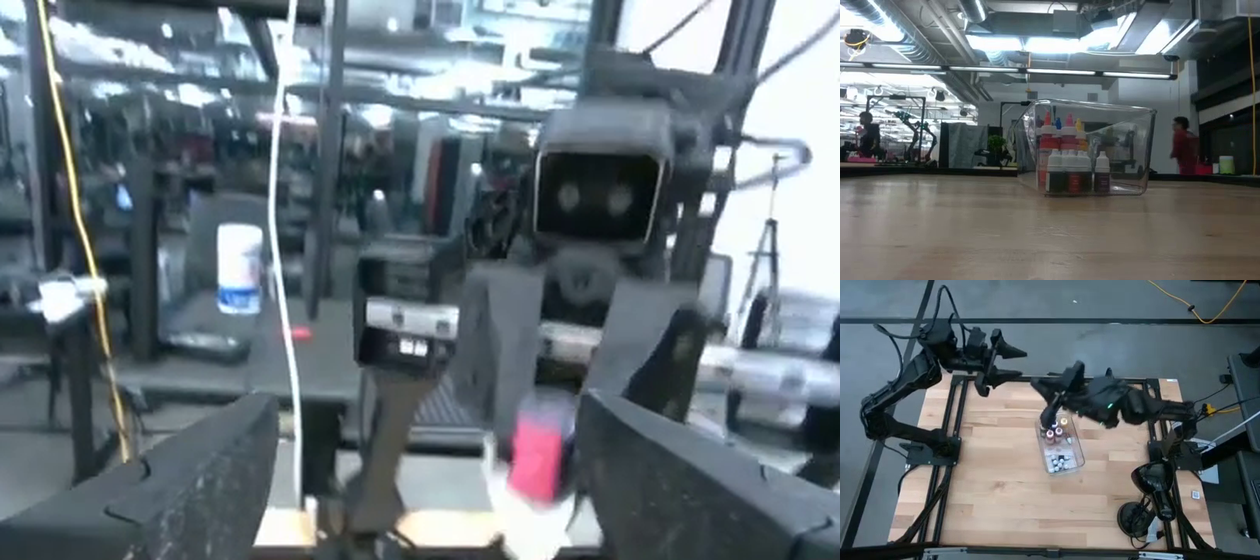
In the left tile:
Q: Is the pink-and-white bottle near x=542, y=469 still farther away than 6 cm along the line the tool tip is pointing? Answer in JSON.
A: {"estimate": false}
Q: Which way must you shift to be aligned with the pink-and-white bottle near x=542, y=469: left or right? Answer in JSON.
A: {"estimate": "right"}
